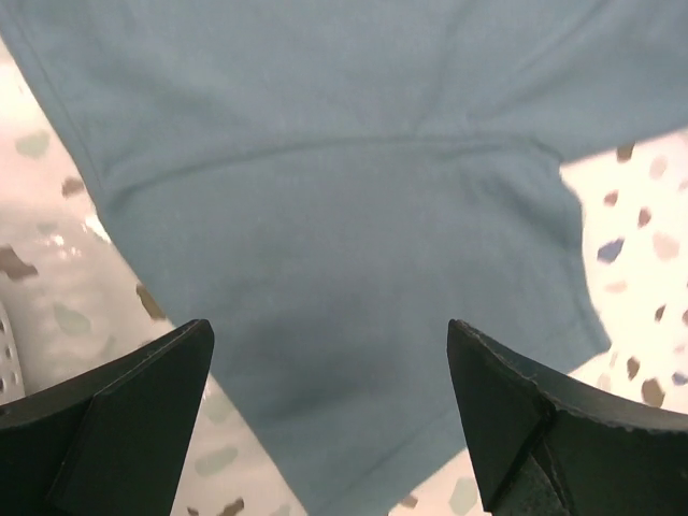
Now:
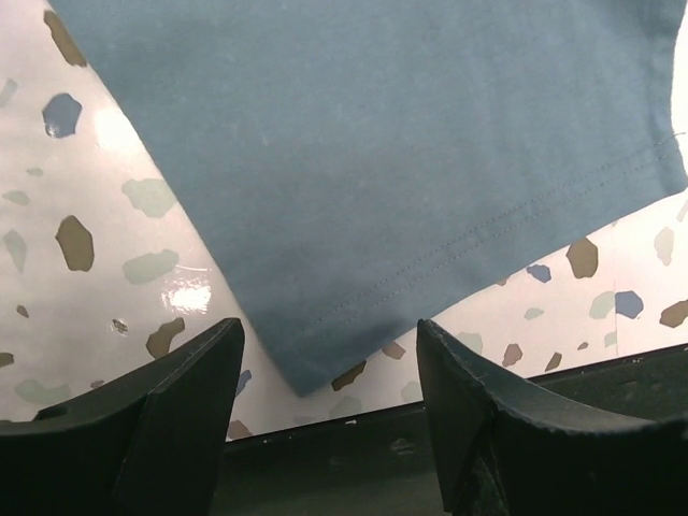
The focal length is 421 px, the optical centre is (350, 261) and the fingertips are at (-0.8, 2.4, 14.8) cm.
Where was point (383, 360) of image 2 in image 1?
[401, 511]
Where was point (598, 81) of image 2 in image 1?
[534, 280]
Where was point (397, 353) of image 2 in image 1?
[412, 503]
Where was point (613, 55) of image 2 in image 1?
[541, 259]
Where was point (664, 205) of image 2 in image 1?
[598, 359]
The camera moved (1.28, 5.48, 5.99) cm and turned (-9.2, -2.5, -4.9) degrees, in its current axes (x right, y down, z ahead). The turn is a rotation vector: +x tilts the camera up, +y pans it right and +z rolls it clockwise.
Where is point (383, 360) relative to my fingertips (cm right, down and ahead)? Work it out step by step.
In image 1: (401, 511)
Lens distortion: small
With the camera's turn undone = (401, 511) rotated by (9.2, 2.5, 4.9) degrees = (398, 432)
Parallax in y = 432 - 360 = 72 px
Pixels from centre = 432 - 261 = 171 px
Depth = (focal length * move down - pixels from centre * move ahead) / parallax = (421 * 5.48 - 171 * 5.99) / 72 = (2307.08 - 1024.29) / 72 = 1282.79 / 72 = 17.8 cm
Right of the camera = (x - centre x) * depth / focal length = (383 - 350) * 17.8 / 421 = 1.4 cm
Down from the camera = (y - centre y) * depth / focal length = (360 - 261) * 17.8 / 421 = 4.2 cm
Offset = (right, down, depth) - fingertips = (1.4, 4.2, 17.8) - (-0.8, 2.4, 14.8) = (2.2, 1.8, 3.0) cm
Is that point where the fingertips would close? no
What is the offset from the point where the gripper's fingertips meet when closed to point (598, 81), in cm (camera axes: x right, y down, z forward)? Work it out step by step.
In image 1: (534, 280)
Lens distortion: small
With the camera's turn undone = (534, 280) rotated by (9.2, 2.5, 4.9) degrees = (557, 229)
Parallax in y = 229 - 81 = 148 px
Pixels from centre = 229 - 261 = -32 px
Depth = (focal length * move down - pixels from centre * move ahead) / parallax = (421 * 5.48 - (-32) * 5.99) / 148 = (2307.08 - (-191.68)) / 148 = 2498.76 / 148 = 16.9 cm
Right of the camera: about 10.1 cm
Down from the camera: about -7.4 cm
Offset = (right, down, depth) - fingertips = (10.1, -7.4, 16.9) - (-0.8, 2.4, 14.8) = (10.9, -9.8, 2.1) cm
Is that point where the fingertips would close? no
